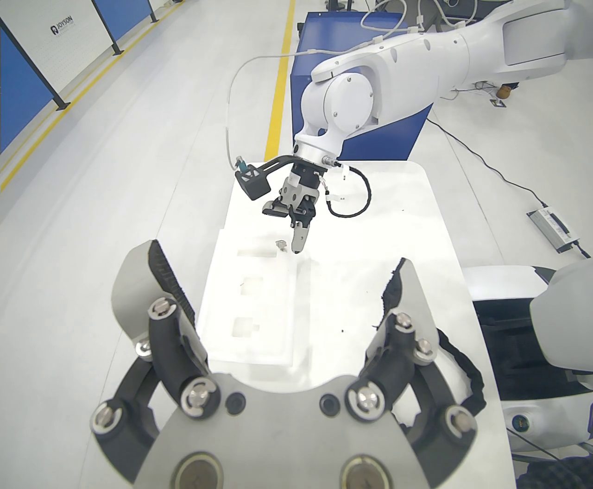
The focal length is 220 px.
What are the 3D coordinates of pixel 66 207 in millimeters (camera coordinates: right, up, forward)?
(-1621, 309, 1557)

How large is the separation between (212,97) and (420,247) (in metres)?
2.384

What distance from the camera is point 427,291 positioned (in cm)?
49.2

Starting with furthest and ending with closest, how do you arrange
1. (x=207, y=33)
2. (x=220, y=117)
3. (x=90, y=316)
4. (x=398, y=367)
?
(x=207, y=33) → (x=220, y=117) → (x=90, y=316) → (x=398, y=367)

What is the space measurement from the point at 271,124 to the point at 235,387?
6.877 feet

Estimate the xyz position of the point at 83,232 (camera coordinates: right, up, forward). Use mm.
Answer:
(-1351, 108, 1429)

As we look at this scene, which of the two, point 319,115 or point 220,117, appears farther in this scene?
point 220,117

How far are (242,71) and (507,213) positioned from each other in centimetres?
272.2

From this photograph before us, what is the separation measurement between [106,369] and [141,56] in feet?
12.769

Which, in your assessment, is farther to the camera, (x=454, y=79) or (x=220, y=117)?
(x=220, y=117)

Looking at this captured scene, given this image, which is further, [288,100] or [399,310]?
[288,100]

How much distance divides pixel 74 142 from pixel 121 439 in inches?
114.89

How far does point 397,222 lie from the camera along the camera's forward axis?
0.588 metres

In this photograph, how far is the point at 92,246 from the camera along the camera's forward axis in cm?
137.1

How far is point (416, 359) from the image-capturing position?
0.250ft

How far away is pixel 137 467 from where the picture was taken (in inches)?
2.04

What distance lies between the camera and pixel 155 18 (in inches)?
143.76

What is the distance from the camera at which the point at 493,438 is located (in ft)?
1.137

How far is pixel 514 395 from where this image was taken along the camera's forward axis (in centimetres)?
58.4

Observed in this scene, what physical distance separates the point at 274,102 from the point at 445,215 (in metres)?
1.711

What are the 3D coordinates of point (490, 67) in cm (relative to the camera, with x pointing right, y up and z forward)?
(30.1, 26.3, 28.8)

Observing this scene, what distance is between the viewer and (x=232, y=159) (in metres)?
1.666

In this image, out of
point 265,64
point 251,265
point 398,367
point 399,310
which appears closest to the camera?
point 398,367
